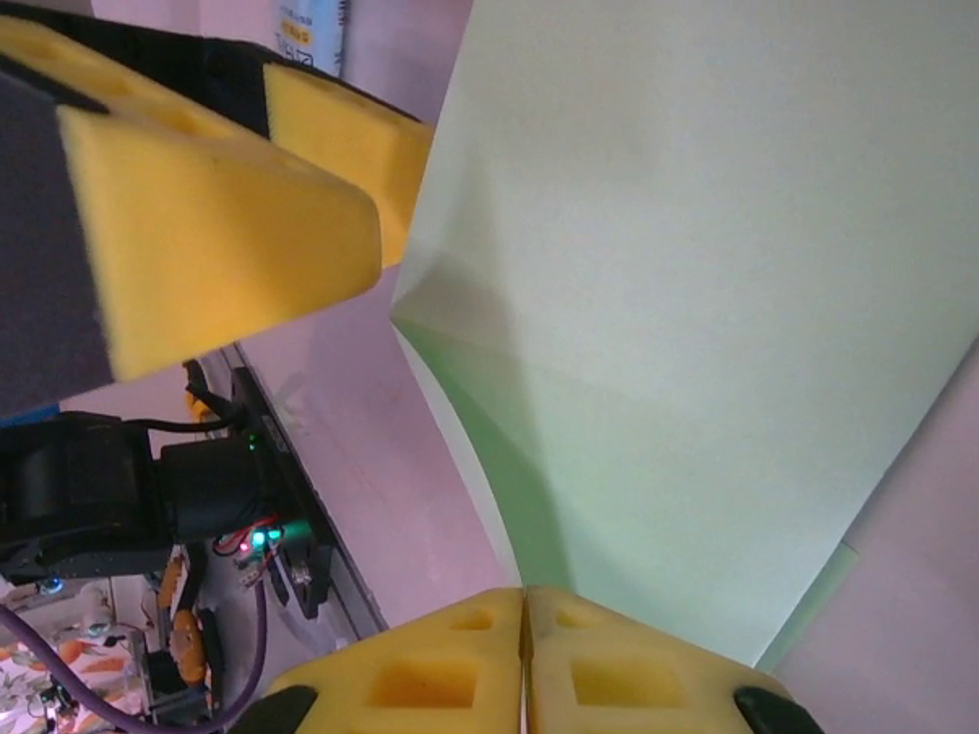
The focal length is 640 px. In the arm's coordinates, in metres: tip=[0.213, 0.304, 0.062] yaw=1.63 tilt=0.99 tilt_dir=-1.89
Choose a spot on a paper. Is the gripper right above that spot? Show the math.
Paper: pixel (720, 234)
Going straight down, the gripper lands at: (729, 546)
Offset right in the picture ~ -0.001 m
Offset up in the picture ~ 0.057 m
Picture right, in the arm's axes = (cos(yaw), sin(yaw)) = (cos(1.63), sin(1.63)) = (-0.059, 0.998)
Picture up, in the arm's axes = (-sin(yaw), cos(yaw)) = (-0.998, -0.059)
Move = offset right * picture right + offset up * picture up = -0.001 * (-0.059, 0.998) + 0.057 * (-0.998, -0.059) = (-0.057, -0.004) m
Goal = tip + move = (0.213, 0.304) + (-0.057, -0.004) = (0.156, 0.300) m
Length of the move = sqrt((-0.057)**2 + (-0.004)**2) = 0.057 m
Lined up (within 0.02 m)? 0.057 >= 0.02, so no
